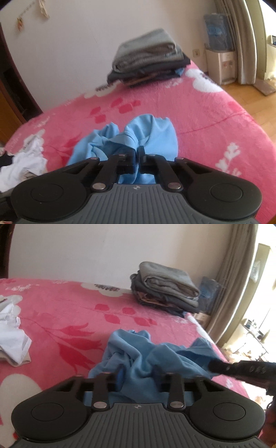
Query: Who's closer to the camera, the spot at pixel <204, 334> or the pink flowered bedspread @ <68, 320>?
(A) the pink flowered bedspread @ <68, 320>
(B) the spot at pixel <204, 334>
Result: (A)
Query: What's the depth of the spot at pixel <72, 258> in this frame?
(A) 2.186 m
(B) 1.004 m
(C) 4.760 m
Result: (B)
Query: The spot at pixel <84, 348> is how far from the pink flowered bedspread @ <68, 320>?
(A) 0.107 m
(B) 0.172 m
(C) 0.277 m
(D) 0.066 m
Result: (A)
Query: What's the distance between the spot at pixel <216, 349> and the spot at pixel <87, 331>?
(A) 0.852 m
(B) 0.412 m
(C) 0.097 m
(D) 0.200 m
Result: (B)
Query: The spot at pixel <216, 349> is how far from the camera?
(A) 0.398 m
(B) 0.676 m
(C) 0.235 m
Result: (A)
Query: Check whether the spot at pixel <95, 247> lies at a greater depth than the spot at pixel <84, 348>.
(A) No
(B) Yes
Result: (B)
Query: What depth does the camera see the spot at pixel <87, 331> at?
(A) 0.459 m
(B) 0.285 m
Result: (B)
